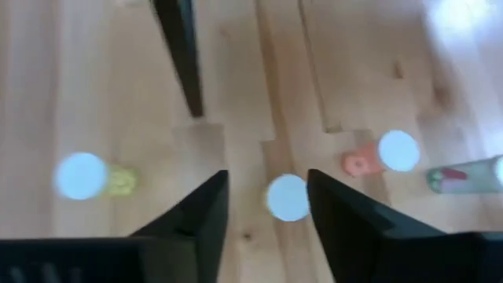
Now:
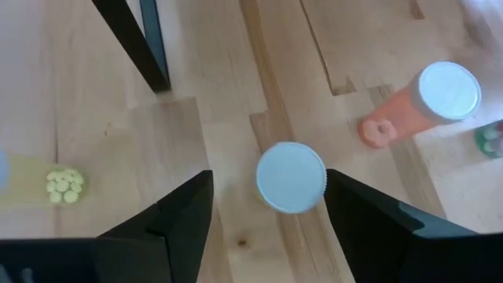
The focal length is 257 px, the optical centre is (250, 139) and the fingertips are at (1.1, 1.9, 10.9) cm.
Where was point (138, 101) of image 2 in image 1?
[179, 122]
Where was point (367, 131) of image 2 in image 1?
[347, 164]
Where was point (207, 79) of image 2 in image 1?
[232, 111]
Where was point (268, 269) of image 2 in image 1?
[264, 257]
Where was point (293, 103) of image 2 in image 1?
[295, 136]
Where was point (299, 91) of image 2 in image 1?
[301, 127]
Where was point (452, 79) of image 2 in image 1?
[402, 145]
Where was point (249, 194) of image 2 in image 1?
[256, 200]
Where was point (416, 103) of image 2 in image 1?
[377, 157]
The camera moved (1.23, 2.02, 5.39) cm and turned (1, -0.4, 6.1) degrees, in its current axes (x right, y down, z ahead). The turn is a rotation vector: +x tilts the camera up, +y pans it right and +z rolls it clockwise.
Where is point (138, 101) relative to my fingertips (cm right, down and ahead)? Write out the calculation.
Match in image 1: (179, 122)
Lens distortion: small
Corrected for the turn = (179, 122) rotated by (-1, 0.4, -6.1) degrees = (180, 134)
Disparity in x = 180 - 138 = 42 px
Pixels from centre = 180 - 250 = -70 px
Depth = (focal length * move right - pixels from centre * move ahead) / disparity = (257 * 1.23 - (-70) * 5.39) / 42 = (316.11 - (-377.3)) / 42 = 693.41 / 42 = 16.5 cm
Right of the camera = (x - centre x) * depth / focal length = (138 - 250) * 16.5 / 257 = -7.2 cm
Down from the camera = (y - centre y) * depth / focal length = (101 - 139) * 16.5 / 257 = -2.4 cm
From the fingertips = (right, down, depth) - fingertips = (-7.2, -2.4, 16.5) - (1.1, 1.9, 10.9) = (-8.3, -4.3, 5.6) cm
Between the fingers? no
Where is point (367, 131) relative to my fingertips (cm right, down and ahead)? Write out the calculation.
Match in image 1: (347, 164)
Lens distortion: small
Corrected for the turn = (347, 164) rotated by (-1, 0.4, -6.1) degrees = (352, 158)
Disparity in y = 158 - 131 = 27 px
Pixels from centre = 158 - 139 = 19 px
Depth = (focal length * move down - pixels from centre * move ahead) / disparity = (257 * 2.02 - 19 * 5.39) / 27 = (519.14 - 102.41) / 27 = 416.73 / 27 = 15.4 cm
Right of the camera = (x - centre x) * depth / focal length = (367 - 250) * 15.4 / 257 = 7.0 cm
Down from the camera = (y - centre y) * depth / focal length = (131 - 139) * 15.4 / 257 = -0.5 cm
From the fingertips = (right, down, depth) - fingertips = (7.0, -0.5, 15.4) - (1.1, 1.9, 10.9) = (5.9, -2.4, 4.5) cm
Between the fingers? no
